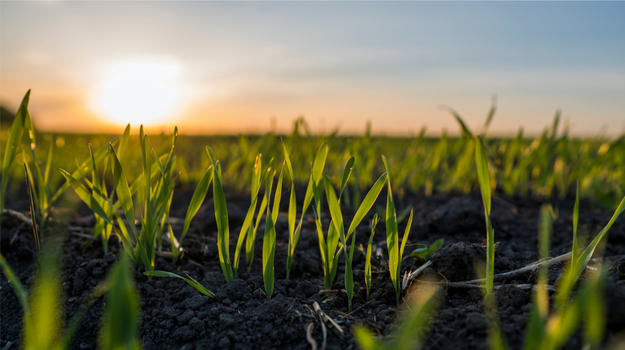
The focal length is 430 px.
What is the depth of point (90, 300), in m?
0.330
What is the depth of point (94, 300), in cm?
32.9
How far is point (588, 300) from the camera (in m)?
0.183
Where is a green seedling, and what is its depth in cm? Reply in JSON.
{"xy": [486, 200], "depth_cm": 26.1}
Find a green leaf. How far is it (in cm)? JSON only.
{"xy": [392, 236], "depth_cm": 30.1}
